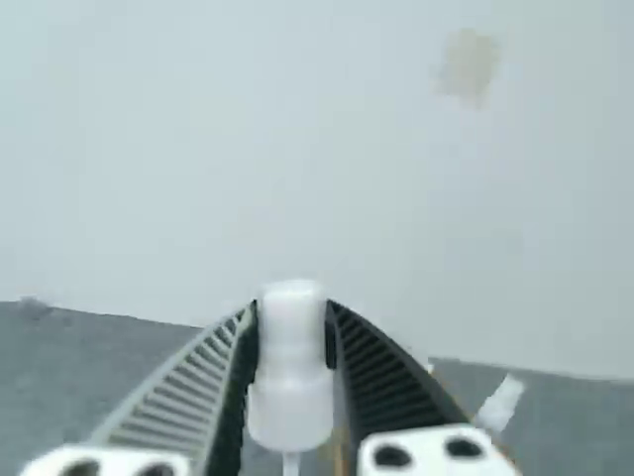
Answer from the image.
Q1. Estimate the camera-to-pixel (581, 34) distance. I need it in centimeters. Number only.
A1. 41.9

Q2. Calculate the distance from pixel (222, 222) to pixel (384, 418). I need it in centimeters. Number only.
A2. 46.4

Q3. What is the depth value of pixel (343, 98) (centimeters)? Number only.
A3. 45.4

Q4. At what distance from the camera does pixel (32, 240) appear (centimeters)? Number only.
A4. 56.9

